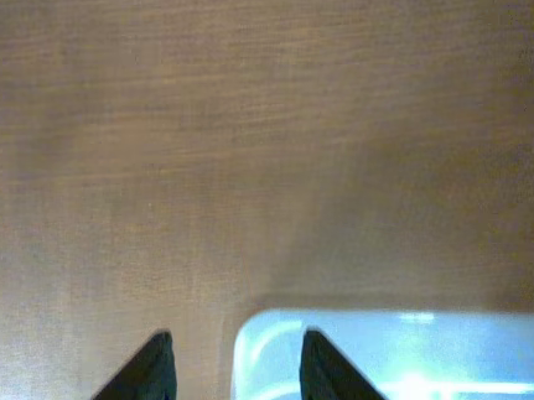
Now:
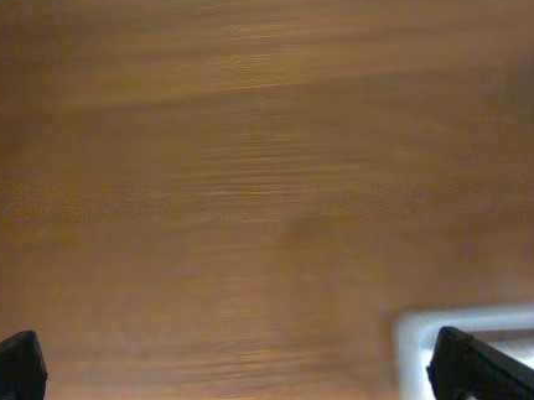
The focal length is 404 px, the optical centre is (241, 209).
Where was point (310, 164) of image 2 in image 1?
[42, 125]
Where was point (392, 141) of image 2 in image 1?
[210, 70]
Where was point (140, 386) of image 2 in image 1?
out of view
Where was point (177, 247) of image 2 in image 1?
out of view
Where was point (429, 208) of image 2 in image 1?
[284, 206]
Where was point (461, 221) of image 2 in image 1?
[341, 226]
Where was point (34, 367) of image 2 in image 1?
on the gripper
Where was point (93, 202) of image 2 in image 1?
out of view
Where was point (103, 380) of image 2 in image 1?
out of view
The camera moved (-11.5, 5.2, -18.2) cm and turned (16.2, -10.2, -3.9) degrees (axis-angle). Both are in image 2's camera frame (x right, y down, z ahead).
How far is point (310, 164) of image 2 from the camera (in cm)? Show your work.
Match in image 1: (42, 125)
Lens distortion: small
Corrected for the turn = (42, 125) rotated by (-16.2, 10.2, 3.9) degrees = (130, 232)
Disparity in x = 130 - 310 = -180 px
Pixels from centre = 130 - 241 = -111 px
Depth = (focal length * move right - pixels from centre * move ahead) / disparity = (404 * (-11.5) - (-111) * (-18.2)) / (-180) = (-4646 - 2020.2) / (-180) = -6666.2 / (-180) = 37.0 cm
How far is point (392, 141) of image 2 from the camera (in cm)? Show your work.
Match in image 1: (210, 70)
Lens distortion: small
Corrected for the turn = (210, 70) rotated by (-16.2, 10.2, 3.9) degrees = (288, 190)
Disparity in x = 288 - 392 = -104 px
Pixels from centre = 288 - 241 = 47 px
Depth = (focal length * move right - pixels from centre * move ahead) / disparity = (404 * (-11.5) - 47 * (-18.2)) / (-104) = (-4646 - (-855.4)) / (-104) = -3790.6 / (-104) = 36.4 cm
